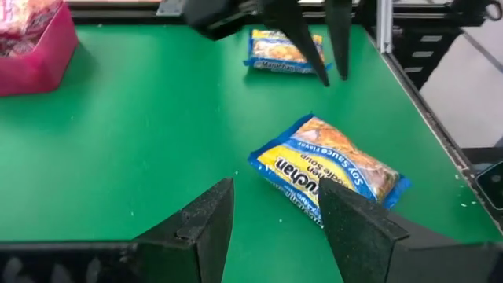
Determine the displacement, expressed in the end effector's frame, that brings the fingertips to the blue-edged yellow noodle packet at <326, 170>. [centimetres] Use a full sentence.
Move the gripper 6.6 centimetres right, 6.2 centimetres down and 14.7 centimetres forward.
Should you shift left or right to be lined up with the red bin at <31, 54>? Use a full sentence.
With the gripper as reference, the red bin at <31, 54> sits to the left.
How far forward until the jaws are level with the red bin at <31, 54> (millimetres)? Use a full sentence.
The approach-axis offset between the TCP and the red bin at <31, 54> is 267 millimetres.
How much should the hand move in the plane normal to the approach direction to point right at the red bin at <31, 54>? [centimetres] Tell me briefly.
Shift 31.4 centimetres left and 5.3 centimetres up.
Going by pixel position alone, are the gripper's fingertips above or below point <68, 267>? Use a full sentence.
In the image, the gripper's fingertips are above point <68, 267>.
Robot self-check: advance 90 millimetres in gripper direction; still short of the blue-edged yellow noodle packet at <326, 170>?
yes
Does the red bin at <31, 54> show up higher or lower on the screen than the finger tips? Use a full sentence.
In the photo, the red bin at <31, 54> appears higher than the finger tips.
